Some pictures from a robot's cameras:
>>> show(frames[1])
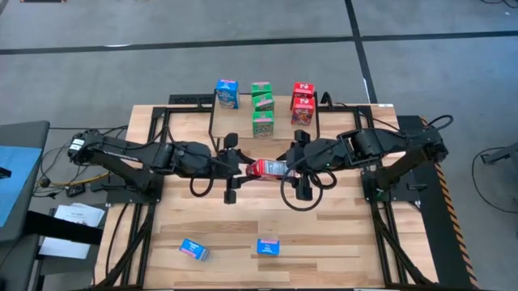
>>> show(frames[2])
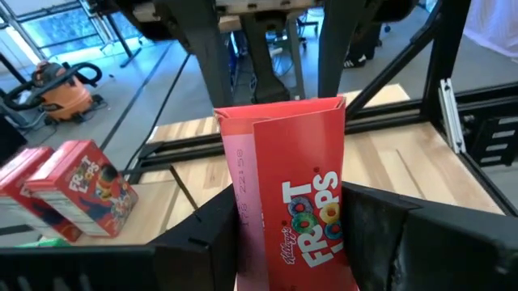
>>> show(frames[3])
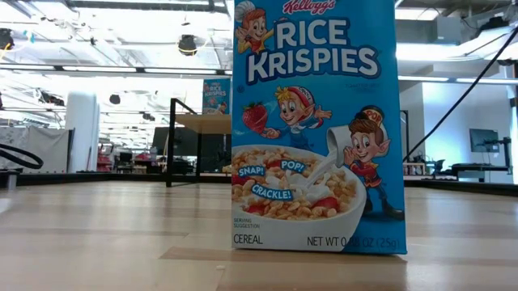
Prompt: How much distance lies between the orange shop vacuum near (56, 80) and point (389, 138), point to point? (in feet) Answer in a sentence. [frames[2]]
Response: The 3D distance between the orange shop vacuum near (56, 80) and point (389, 138) comes to 11.1 ft.

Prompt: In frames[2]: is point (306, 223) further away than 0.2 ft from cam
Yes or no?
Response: Yes.

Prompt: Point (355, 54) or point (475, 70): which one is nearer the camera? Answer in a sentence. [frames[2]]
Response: Between point (355, 54) and point (475, 70), the one more in the foreground is point (475, 70).

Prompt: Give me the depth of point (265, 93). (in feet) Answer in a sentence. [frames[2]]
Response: Measured from the camera, point (265, 93) is 1.8 ft away.

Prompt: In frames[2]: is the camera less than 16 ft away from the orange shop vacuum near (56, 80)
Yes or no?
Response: Yes.

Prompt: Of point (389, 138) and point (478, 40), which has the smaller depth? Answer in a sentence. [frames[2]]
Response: Measured from the camera, the closer of point (389, 138) and point (478, 40) is point (389, 138).

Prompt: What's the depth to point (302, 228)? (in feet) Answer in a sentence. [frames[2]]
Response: Along the camera's viewing axis, point (302, 228) is 0.3 ft out.

